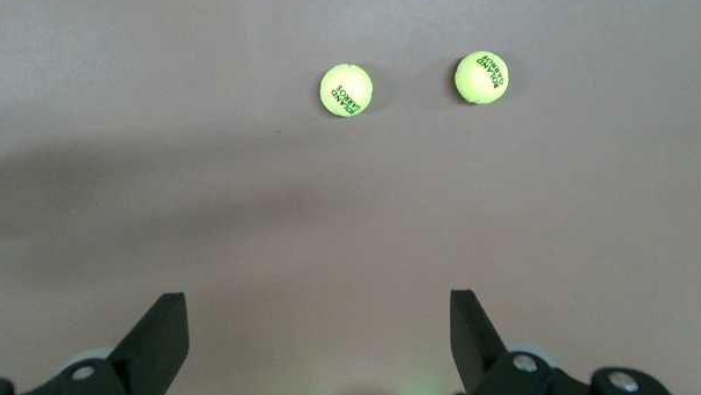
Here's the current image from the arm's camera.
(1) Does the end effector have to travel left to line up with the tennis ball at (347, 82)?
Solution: no
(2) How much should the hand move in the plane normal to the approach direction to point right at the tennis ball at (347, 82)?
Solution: 1 cm right, 8 cm up
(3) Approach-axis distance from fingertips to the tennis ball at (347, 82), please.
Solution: 41 cm
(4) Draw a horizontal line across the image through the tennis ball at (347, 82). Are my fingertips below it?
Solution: yes
